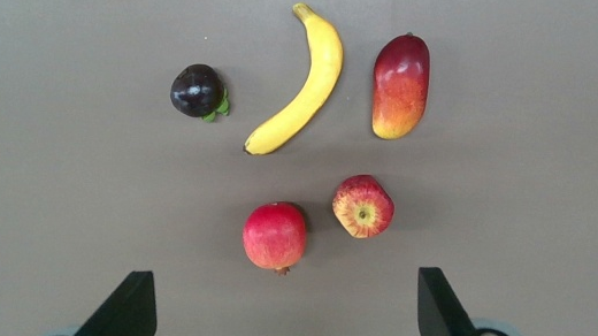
Prompt: Relative to the gripper, is the banana seen at (276, 131) on the left?
Response: Yes

Prompt: Tell me the distance from the camera to the banana seen at (276, 131). Roughly is fine. Don't use digits.
Response: Fifty-three centimetres

